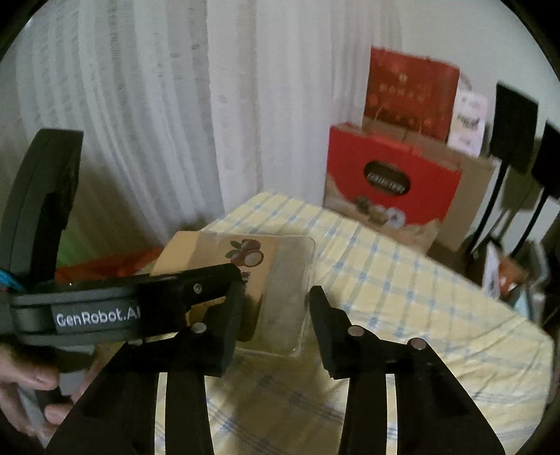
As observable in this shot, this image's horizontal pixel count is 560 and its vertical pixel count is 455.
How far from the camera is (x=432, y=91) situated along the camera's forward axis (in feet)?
1.011

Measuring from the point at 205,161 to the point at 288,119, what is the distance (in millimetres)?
158

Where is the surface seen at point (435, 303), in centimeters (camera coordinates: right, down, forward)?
(16.9, 7.4, 17.0)

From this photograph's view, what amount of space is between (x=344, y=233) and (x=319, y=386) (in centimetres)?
18.1

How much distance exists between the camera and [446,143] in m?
0.363

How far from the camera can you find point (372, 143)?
40.0cm

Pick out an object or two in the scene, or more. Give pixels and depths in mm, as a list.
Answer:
- box (252, 273): 133 mm

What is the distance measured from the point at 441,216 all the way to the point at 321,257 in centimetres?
34.8

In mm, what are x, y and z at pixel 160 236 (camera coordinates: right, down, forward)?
(-234, 8, 400)

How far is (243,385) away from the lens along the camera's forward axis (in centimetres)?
13.2

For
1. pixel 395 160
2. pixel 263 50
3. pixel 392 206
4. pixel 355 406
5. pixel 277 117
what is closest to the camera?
pixel 355 406

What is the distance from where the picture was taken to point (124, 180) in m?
0.301

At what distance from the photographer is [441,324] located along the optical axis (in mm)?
151

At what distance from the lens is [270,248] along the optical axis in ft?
0.464

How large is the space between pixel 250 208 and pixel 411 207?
35.6 centimetres

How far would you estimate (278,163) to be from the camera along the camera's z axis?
385 mm

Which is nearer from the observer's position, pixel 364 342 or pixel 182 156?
pixel 364 342

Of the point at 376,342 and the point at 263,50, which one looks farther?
the point at 263,50
